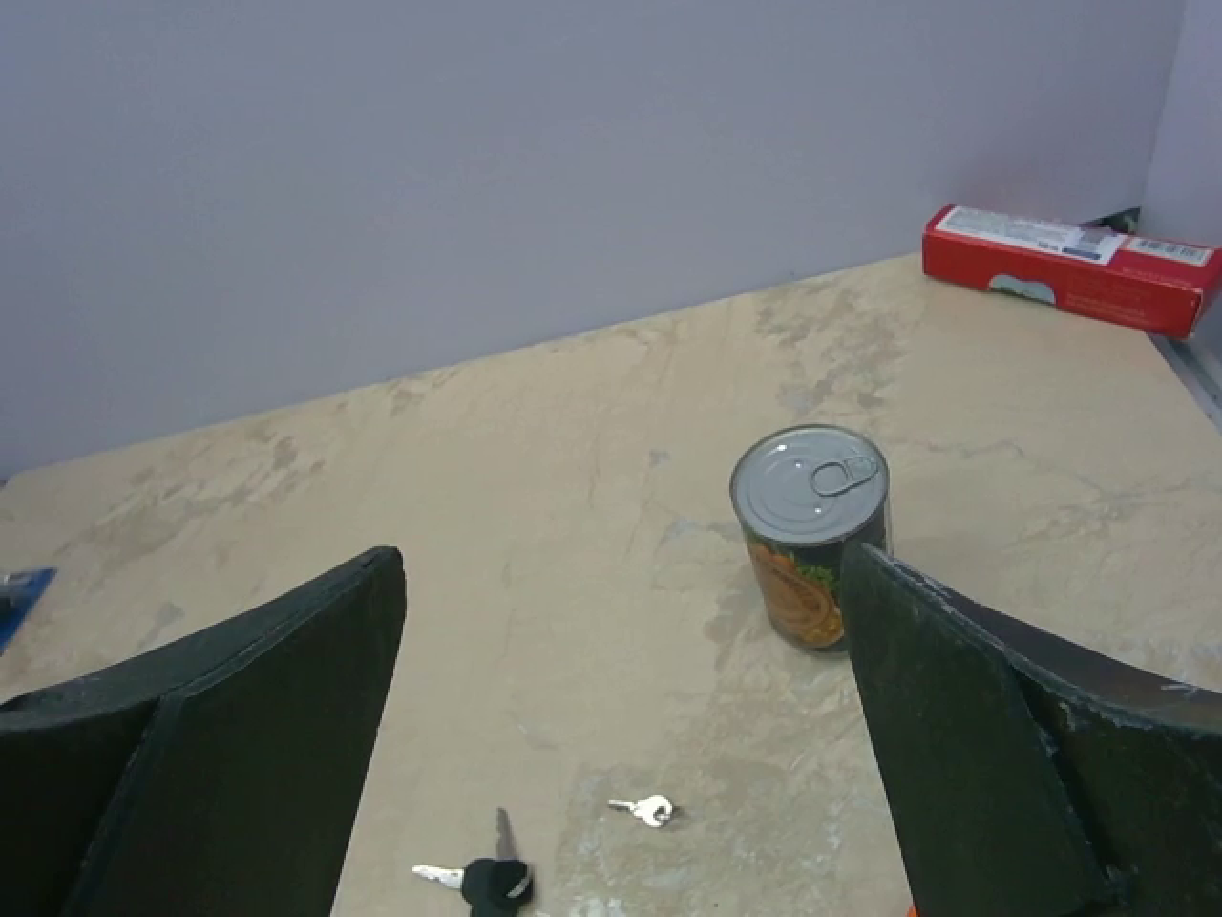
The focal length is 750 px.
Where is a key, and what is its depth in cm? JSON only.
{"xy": [655, 810], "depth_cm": 38.3}
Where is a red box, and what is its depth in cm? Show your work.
Position in the image: (1152, 285)
Endpoints: (1064, 309), (1078, 228)
Apparent span = sqrt((1078 - 1064)^2 + (309 - 228)^2) = 82 px
Real span ≈ 5.5 cm
Depth = focal length * real span / apparent span = 750 * 5.5 / 82 = 50.3 cm
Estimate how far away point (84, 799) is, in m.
0.062
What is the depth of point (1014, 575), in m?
0.410
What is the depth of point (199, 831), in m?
0.079
